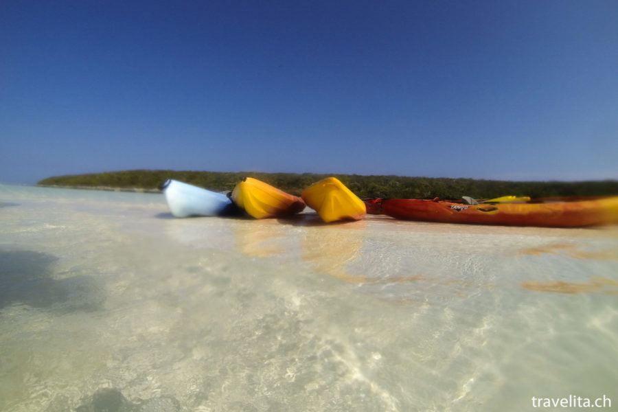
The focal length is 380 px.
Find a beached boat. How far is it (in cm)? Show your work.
Location: (265, 200)
Endpoints: (232, 191), (303, 209)
Size in pixels = √((303 - 232)² + (209 - 191)²) = 73 px
Physical size ≈ 80.0 cm
Depth = focal length · physical size / size in pixels = 380 · 80.0 / 73 = 416.4 cm
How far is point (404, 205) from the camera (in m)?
4.374
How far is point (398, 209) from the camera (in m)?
4.454
